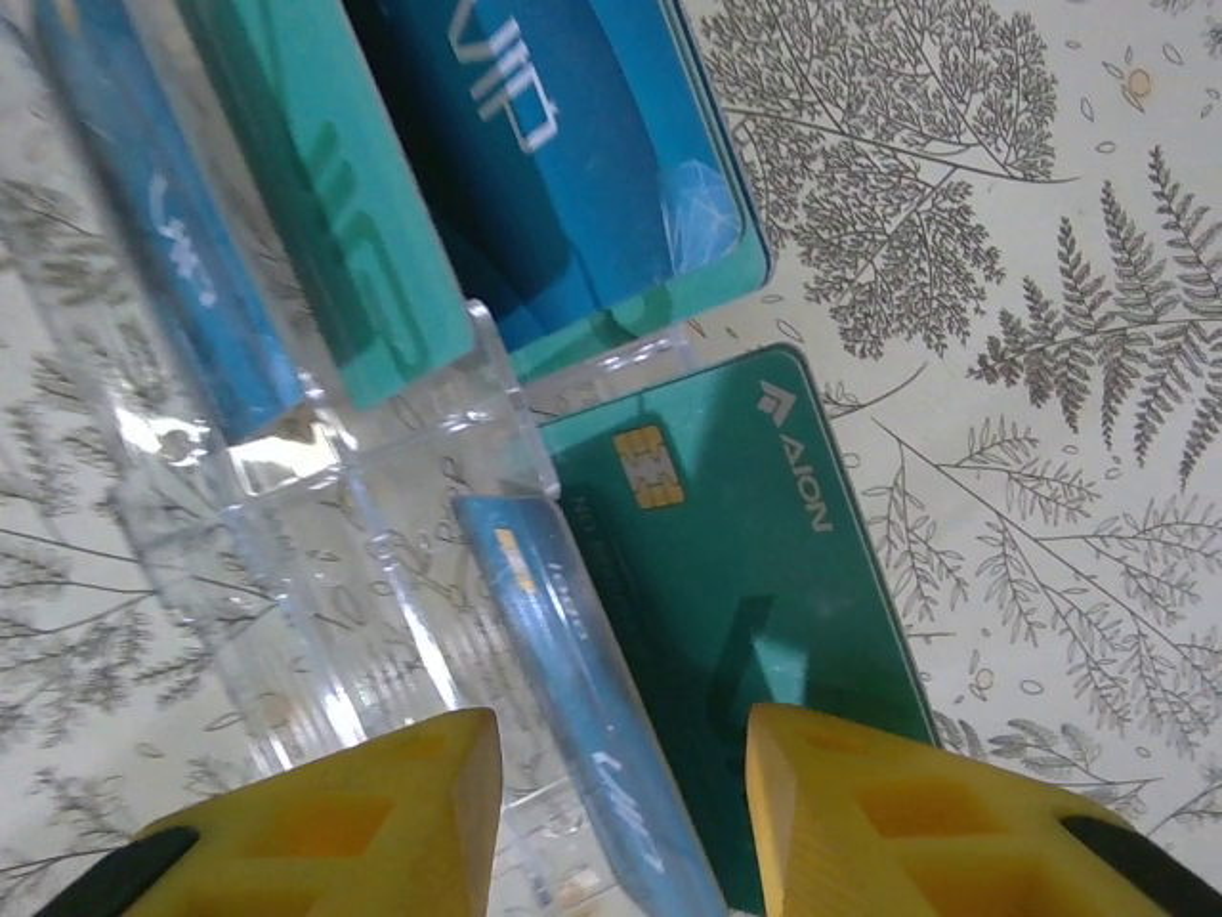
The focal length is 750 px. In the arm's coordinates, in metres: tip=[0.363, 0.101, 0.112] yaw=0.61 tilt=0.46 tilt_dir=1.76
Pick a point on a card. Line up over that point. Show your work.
Card: at (711, 507)
Going straight down, the gripper lands at: (545, 591)
Gap right in the image ≈ 0.011 m
Gap up in the image ≈ 0.029 m
Image right, in the arm's axes = (cos(yaw), sin(yaw)) = (cos(0.61), sin(0.61)) = (0.820, 0.573)
Image up, in the arm's axes = (-sin(yaw), cos(yaw)) = (-0.573, 0.820)
Move = gap right × image right + gap up × image up = 0.011 × (0.820, 0.573) + 0.029 × (-0.573, 0.820) = (-0.008, 0.030) m
New position = tip + move = (0.363, 0.101) + (-0.008, 0.030) = (0.355, 0.131) m
Length of the move = √((-0.008)² + 0.030²) = 0.031 m
Lined up to begin with (within 0.02 m)? 0.031 ≥ 0.02, so no
